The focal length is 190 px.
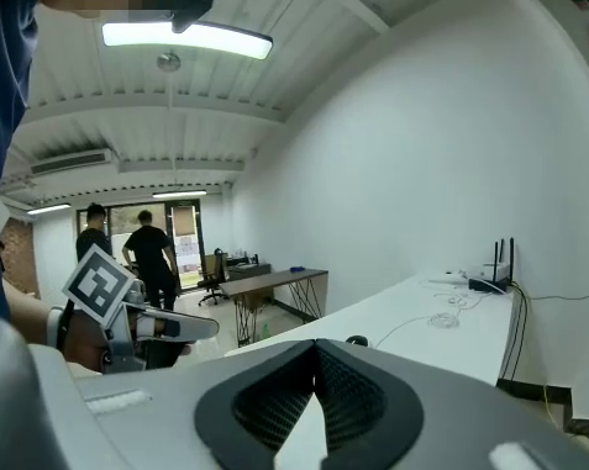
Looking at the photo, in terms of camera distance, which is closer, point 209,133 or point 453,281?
point 453,281

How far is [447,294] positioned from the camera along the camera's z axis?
623 mm

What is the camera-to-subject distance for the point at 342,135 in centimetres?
144.2

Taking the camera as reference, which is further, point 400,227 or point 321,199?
point 321,199

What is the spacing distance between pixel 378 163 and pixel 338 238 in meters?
0.698

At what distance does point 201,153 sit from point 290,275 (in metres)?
2.665

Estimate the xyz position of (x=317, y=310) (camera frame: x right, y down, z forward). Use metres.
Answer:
(0.243, 0.818, 1.915)

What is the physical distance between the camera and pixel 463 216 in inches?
29.85

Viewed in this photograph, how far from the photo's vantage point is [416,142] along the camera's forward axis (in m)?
0.934

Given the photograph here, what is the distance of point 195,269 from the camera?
4296mm

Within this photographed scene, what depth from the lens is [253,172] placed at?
10.277 feet

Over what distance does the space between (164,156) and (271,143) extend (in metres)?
1.848

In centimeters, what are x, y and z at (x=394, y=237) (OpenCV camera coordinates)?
(66.8, 1.0, 114.2)

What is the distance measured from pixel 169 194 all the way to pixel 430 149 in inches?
160.14

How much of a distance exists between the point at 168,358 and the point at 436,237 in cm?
122.1

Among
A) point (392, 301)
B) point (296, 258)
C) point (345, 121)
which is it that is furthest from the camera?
point (296, 258)

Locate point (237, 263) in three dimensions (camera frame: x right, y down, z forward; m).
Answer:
(-1.071, 0.521, 3.454)

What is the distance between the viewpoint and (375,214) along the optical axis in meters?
1.253

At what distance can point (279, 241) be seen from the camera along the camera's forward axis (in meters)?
2.509

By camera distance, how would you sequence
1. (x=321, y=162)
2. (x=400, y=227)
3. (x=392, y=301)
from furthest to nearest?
(x=321, y=162) > (x=400, y=227) > (x=392, y=301)

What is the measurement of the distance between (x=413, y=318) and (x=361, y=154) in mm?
1199

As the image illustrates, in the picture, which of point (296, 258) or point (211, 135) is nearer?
point (296, 258)

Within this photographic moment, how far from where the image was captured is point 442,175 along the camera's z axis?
834 mm
